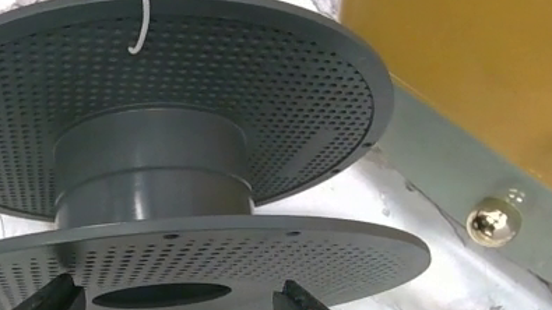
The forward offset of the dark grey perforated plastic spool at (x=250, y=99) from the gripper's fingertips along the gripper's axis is 6.2 cm.
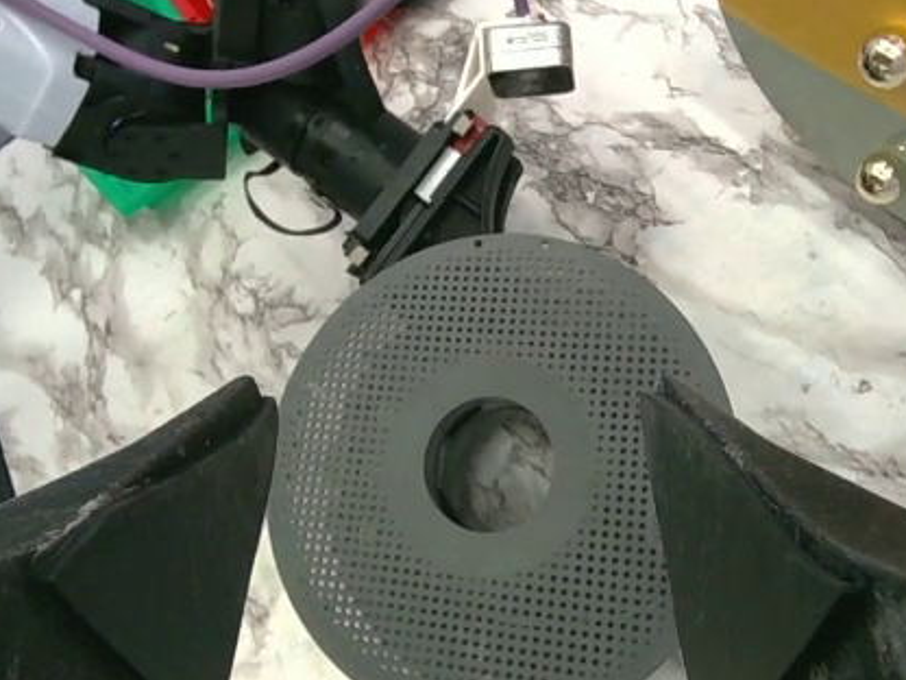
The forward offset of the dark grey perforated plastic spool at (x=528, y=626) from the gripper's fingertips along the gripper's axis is 2.6 cm.
